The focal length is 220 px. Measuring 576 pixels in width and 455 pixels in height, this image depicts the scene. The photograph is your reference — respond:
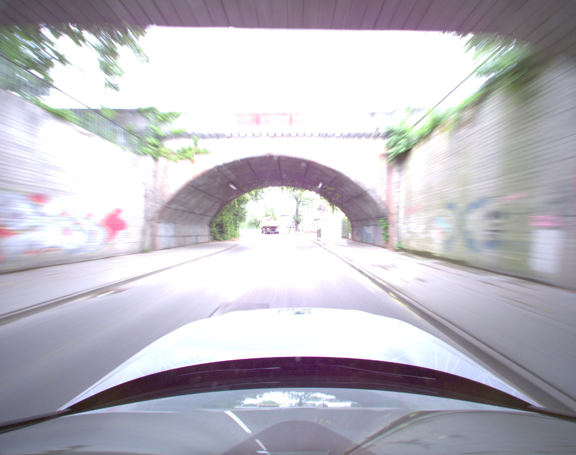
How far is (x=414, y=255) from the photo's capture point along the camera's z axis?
9633mm

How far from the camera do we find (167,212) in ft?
44.1

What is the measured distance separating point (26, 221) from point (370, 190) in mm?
14383

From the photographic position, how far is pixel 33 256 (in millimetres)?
7028

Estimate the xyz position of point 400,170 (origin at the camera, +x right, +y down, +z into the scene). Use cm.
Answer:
(608, -308, 1209)

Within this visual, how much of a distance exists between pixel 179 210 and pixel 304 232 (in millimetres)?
28222

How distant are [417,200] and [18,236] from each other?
1499 cm

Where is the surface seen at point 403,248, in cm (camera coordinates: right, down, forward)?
(590, 117, 1139)

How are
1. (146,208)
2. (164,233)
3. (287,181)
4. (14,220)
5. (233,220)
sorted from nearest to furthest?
(14,220)
(146,208)
(164,233)
(287,181)
(233,220)

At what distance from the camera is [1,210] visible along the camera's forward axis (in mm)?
6321

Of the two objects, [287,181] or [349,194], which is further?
[287,181]

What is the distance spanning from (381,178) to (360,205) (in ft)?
10.2

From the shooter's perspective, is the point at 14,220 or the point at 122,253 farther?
the point at 122,253

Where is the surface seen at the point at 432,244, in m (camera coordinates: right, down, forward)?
(5.87, 0.75, 9.01)

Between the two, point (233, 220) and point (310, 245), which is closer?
point (310, 245)

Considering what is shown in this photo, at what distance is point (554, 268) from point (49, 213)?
14.6 m

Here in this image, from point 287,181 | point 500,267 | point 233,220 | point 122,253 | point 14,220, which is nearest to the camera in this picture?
point 500,267

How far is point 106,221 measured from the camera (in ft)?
32.4

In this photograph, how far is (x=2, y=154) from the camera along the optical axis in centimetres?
643

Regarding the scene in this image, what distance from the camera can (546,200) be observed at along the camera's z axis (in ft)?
16.3

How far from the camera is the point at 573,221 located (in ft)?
14.6

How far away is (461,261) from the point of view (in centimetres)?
735

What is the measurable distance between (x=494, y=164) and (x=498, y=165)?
0.10 m
